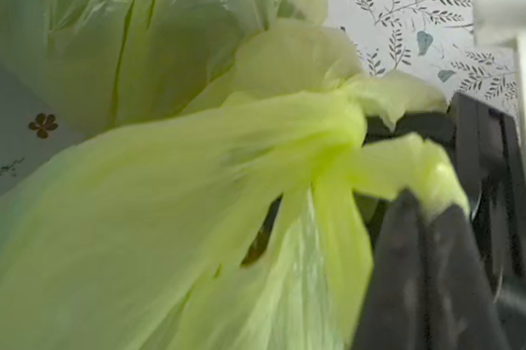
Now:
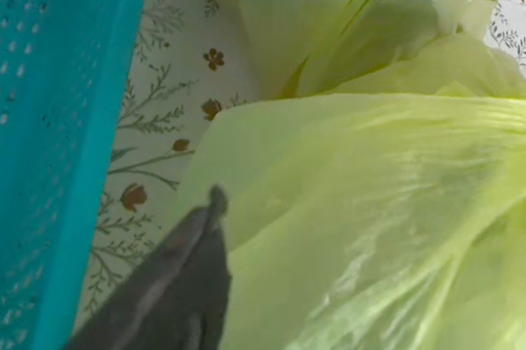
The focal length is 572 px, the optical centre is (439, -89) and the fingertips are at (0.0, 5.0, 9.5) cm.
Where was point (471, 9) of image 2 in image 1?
out of view
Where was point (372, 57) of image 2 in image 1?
[179, 82]
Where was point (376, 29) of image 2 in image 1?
[171, 51]
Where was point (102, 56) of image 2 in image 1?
out of view
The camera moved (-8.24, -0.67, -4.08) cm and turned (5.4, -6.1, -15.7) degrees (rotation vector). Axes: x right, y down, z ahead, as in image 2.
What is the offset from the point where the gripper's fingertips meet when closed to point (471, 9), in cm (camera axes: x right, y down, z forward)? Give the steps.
Match in image 1: out of view, so can't triangulate
Depth ≈ 34.7 cm
Right of the camera ≈ 1.9 cm
Down from the camera ≈ 5.6 cm
From the fingertips = (right, down, depth) - fingertips = (1.9, 5.6, 34.7) - (0.0, 5.0, 9.5) = (1.9, 0.6, 25.2) cm
Between the fingers? no
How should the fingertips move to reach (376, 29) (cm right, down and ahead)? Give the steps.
Match in image 1: (171, 51)
Lens distortion: small
With the camera's turn undone = (171, 51) rotated by (-5.4, 6.1, 15.7) degrees = (203, 32)
Disparity in x = 203 - 376 = -173 px
Pixels from centre = 203 - 439 = -236 px
Depth = (focal length × move right - pixels from centre × move ahead) / disparity = (572 × (-8.24) - (-236) × (-4.08)) / (-173) = (-4713.28 - 962.88) / (-173) = -5676.16 / (-173) = 32.8 cm
Right of the camera ≈ -3.6 cm
Down from the camera ≈ 6.4 cm
From the fingertips = (right, down, depth) - fingertips = (-3.6, 6.4, 32.8) - (0.0, 5.0, 9.5) = (-3.6, 1.4, 23.3) cm
Between the fingers? no
